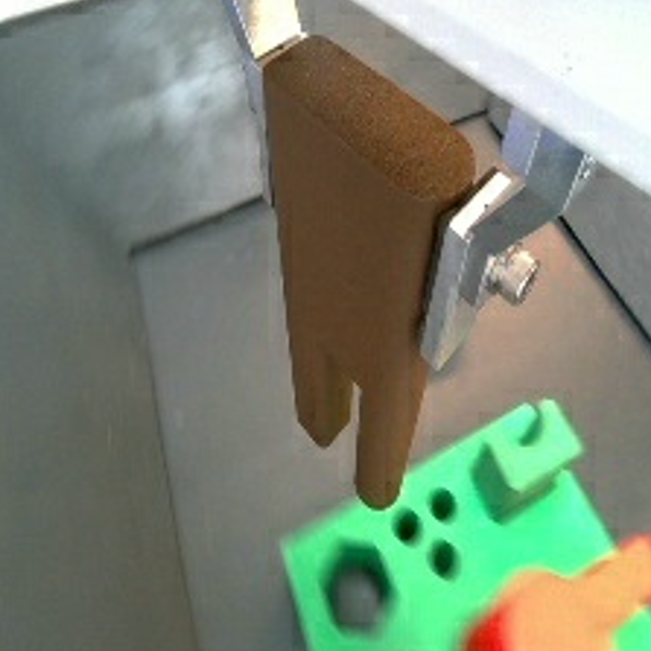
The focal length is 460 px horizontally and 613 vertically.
What's the straight distance from the point at column 255, row 518 over to the point at column 345, row 354, in cm? Answer: Approx. 26.8 cm
between the point at column 24, row 290 and the point at column 94, row 217 which is further from camera Answer: The point at column 94, row 217
i need the depth for the point at column 255, row 518
In cm, please. Answer: Approx. 40.4 cm
From the camera, how far is the point at column 345, row 354, in cm? Answer: Approx. 17.5 cm
which one closer to camera, the point at column 80, row 421 or the point at column 16, row 65? Answer: The point at column 80, row 421
